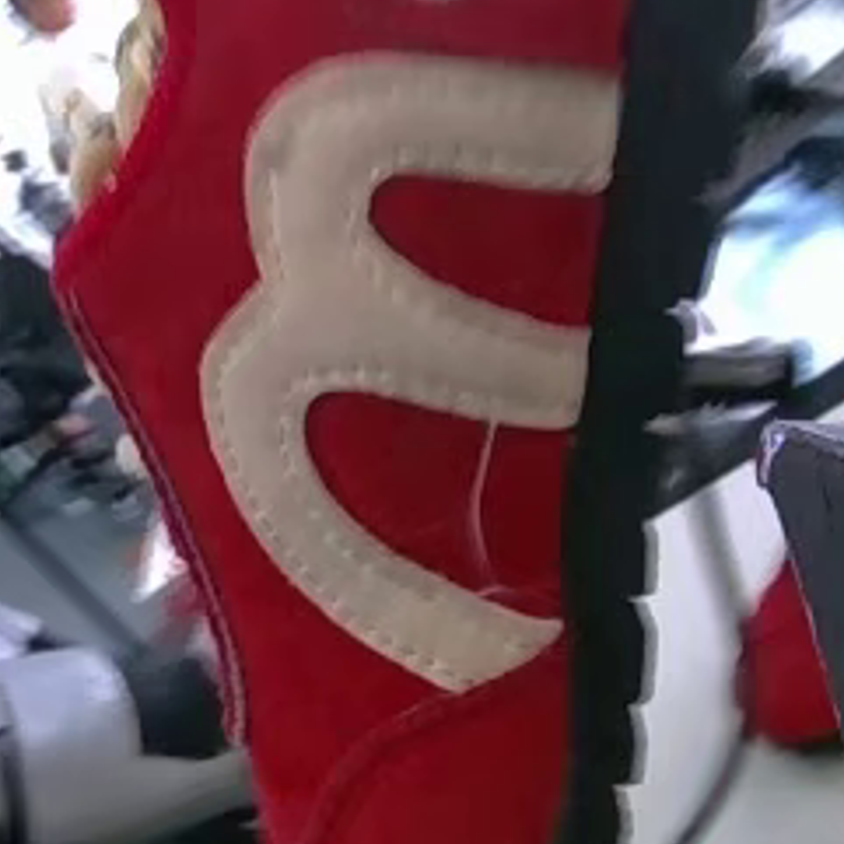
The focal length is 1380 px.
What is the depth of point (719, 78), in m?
0.11
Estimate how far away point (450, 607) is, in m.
0.14
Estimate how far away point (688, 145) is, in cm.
11.1
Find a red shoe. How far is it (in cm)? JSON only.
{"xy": [439, 131], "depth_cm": 11.7}
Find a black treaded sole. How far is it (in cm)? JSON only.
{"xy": [695, 5], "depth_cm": 10.8}
